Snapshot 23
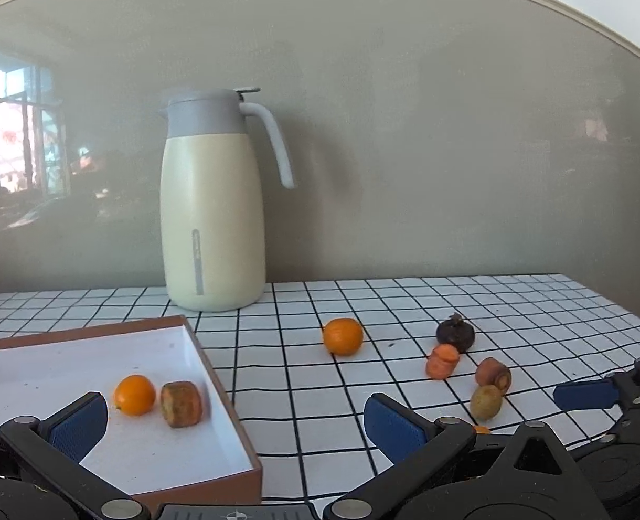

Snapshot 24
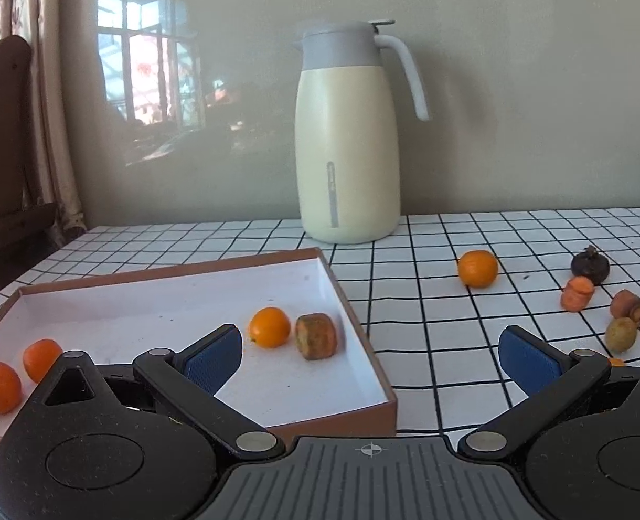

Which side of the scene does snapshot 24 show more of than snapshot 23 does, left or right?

Left.

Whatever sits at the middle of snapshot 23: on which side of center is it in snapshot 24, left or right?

Right.

